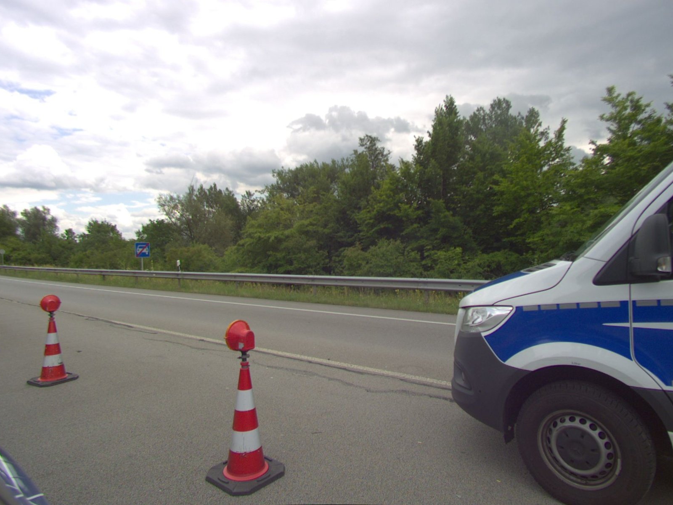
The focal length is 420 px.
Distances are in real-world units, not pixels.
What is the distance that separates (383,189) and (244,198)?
2470 inches

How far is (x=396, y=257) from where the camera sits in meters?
16.4

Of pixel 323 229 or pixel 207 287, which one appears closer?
pixel 207 287

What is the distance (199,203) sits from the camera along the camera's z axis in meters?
52.4

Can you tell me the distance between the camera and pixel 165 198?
50.5 metres

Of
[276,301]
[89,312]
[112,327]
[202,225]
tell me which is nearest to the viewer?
[112,327]

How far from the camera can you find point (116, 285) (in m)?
21.4

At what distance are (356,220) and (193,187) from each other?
36.2m

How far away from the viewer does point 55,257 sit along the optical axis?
62050mm

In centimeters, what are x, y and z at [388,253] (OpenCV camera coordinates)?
(198, 4, 1602)

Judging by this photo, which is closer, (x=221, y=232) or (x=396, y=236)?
(x=396, y=236)

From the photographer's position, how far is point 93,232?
59.6 meters

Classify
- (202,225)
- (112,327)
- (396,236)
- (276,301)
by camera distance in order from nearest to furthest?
(112,327) < (276,301) < (396,236) < (202,225)

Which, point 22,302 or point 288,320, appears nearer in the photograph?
point 288,320

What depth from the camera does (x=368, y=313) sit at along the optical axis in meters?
10.5

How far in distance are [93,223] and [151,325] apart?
61858mm

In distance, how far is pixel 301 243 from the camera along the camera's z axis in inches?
746

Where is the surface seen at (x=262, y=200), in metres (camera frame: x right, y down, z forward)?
(-12.16, -8.42, 69.14)

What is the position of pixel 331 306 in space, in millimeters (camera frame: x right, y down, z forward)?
(-141, 1504, 12098)

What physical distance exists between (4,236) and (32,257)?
20.4 metres

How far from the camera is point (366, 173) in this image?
21.5 meters

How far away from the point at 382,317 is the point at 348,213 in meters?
11.7

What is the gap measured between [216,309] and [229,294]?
358cm
